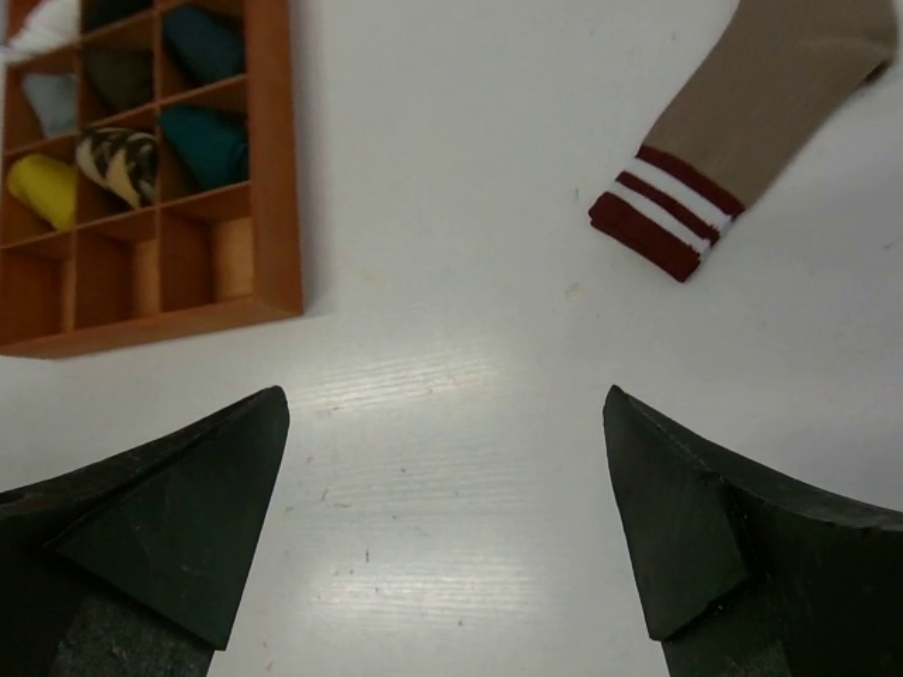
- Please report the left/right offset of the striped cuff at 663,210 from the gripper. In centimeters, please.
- Right by 12.7 centimeters
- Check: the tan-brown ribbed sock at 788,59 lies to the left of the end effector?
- Nope
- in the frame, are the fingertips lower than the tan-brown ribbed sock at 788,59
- Yep
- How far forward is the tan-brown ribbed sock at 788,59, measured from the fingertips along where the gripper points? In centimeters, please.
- Around 26.2 centimeters
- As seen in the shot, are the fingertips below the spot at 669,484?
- Nope
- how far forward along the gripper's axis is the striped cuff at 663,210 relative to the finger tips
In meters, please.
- Around 0.197 meters
